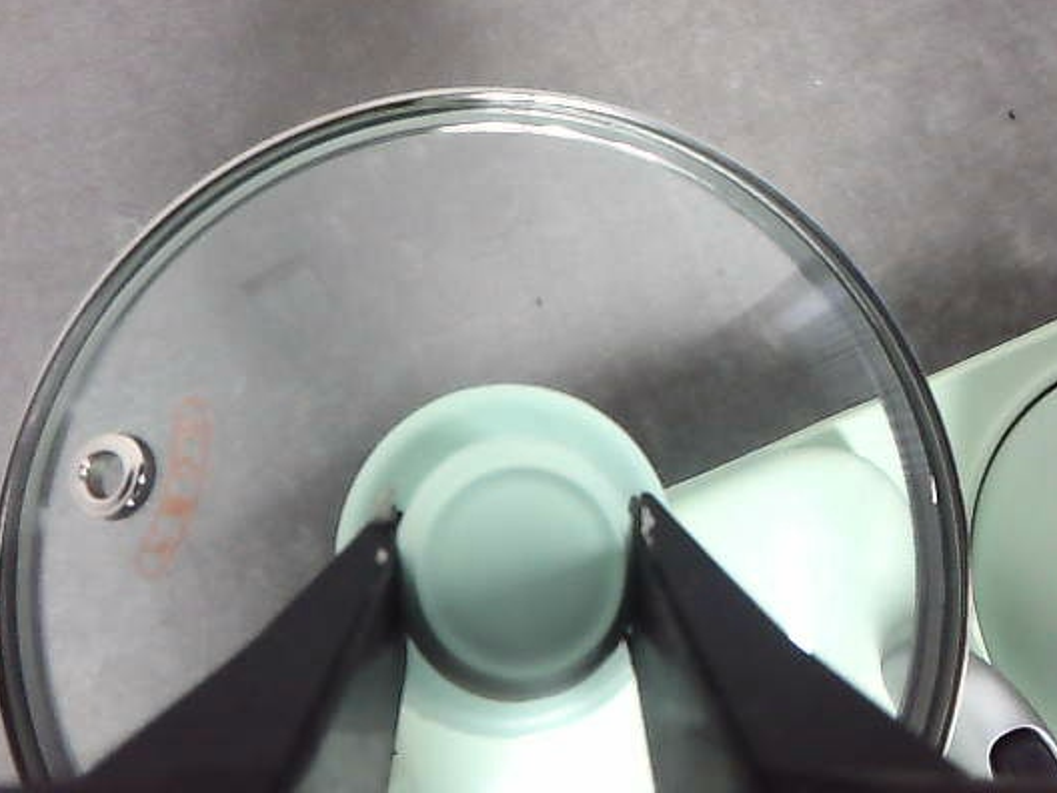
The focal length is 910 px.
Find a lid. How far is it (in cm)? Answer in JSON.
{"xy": [411, 251], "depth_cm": 36.5}
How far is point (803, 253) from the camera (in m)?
0.17
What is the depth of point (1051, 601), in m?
0.26
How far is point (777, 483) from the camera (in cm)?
26.8
